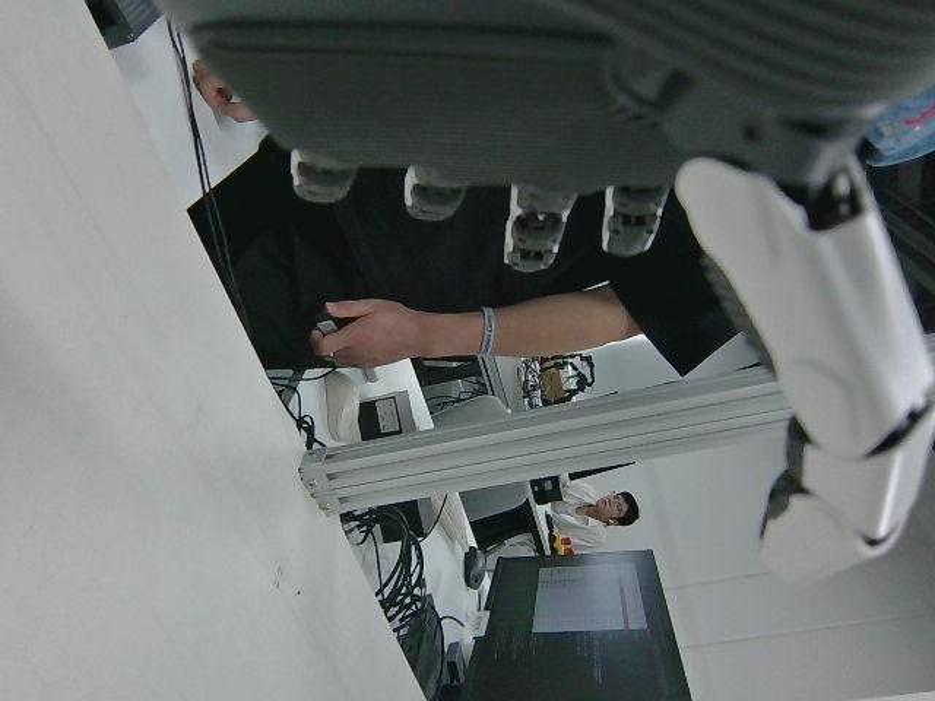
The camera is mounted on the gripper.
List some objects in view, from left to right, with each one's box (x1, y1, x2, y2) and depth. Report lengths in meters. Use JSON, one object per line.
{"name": "aluminum profile beam", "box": [299, 368, 792, 513], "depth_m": 0.624}
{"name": "black cable bundle", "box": [343, 507, 446, 700], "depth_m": 1.067}
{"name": "black box", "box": [358, 391, 416, 441], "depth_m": 1.116}
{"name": "black computer monitor", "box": [462, 551, 691, 701], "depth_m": 1.162}
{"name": "black computer mouse", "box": [463, 546, 486, 590], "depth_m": 1.637}
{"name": "white wristband", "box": [478, 307, 495, 356], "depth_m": 0.927}

